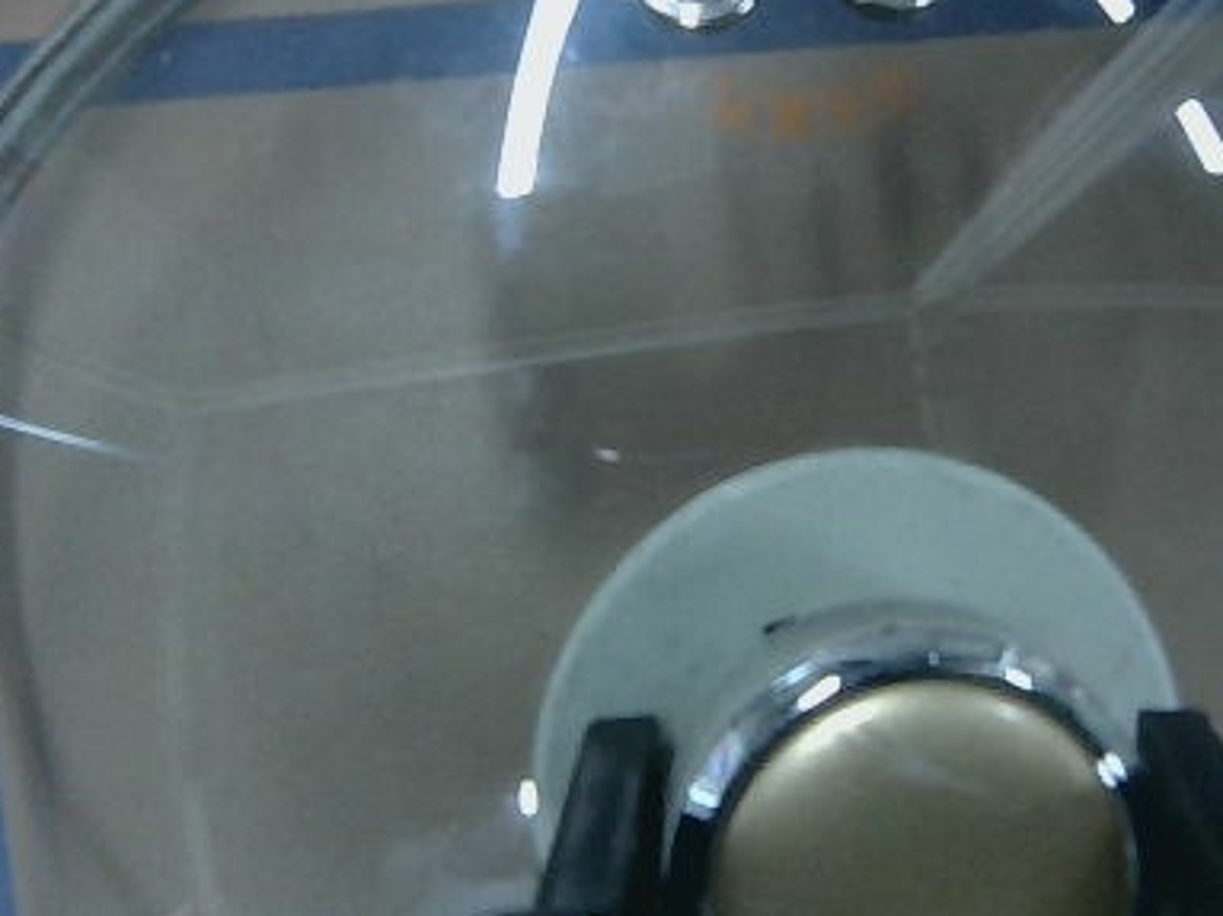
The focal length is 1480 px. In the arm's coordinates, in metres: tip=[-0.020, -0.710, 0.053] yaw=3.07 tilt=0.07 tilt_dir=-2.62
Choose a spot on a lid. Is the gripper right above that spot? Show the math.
Lid: pixel (857, 154)
Going straight down, the gripper lands at: (892, 800)
Offset right in the picture ≈ 0.002 m
Offset up in the picture ≈ 0.070 m
Picture right, in the arm's axes = (cos(yaw), sin(yaw)) = (cos(3.07), sin(3.07)) = (-0.997, 0.072)
Picture up, in the arm's axes = (-sin(yaw), cos(yaw)) = (-0.072, -0.997)
Move = offset right × picture right + offset up × picture up = 0.002 × (-0.997, 0.072) + 0.070 × (-0.072, -0.997) = (-0.007, -0.070) m
Goal = tip + move = (-0.020, -0.710) + (-0.007, -0.070) = (-0.027, -0.780) m
Distance to move = √((-0.007)² + (-0.070)²) = 0.070 m
Lined up (within 0.02 m)? 0.070 ≥ 0.02, so no
